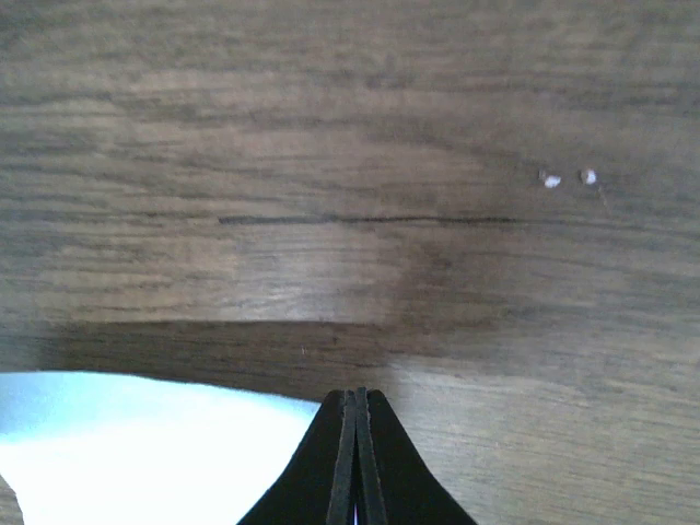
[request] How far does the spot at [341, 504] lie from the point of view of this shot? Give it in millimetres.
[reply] 58 millimetres
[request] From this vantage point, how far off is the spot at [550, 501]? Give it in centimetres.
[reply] 11.6 centimetres
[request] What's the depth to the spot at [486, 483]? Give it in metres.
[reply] 0.118 metres
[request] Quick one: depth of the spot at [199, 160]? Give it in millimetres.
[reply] 111 millimetres
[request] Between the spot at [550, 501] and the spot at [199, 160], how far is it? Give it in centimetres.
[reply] 13.2 centimetres
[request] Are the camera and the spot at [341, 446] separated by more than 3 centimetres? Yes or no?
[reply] yes
